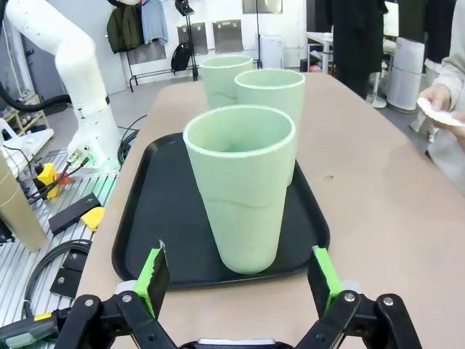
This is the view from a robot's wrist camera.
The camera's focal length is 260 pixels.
Depth reading at the black tray? No need to be exact.
=> I'd say 36 centimeters.
What's the cup at (252, 170)'s width? No need to be exact.
=> 7 centimeters, roughly.
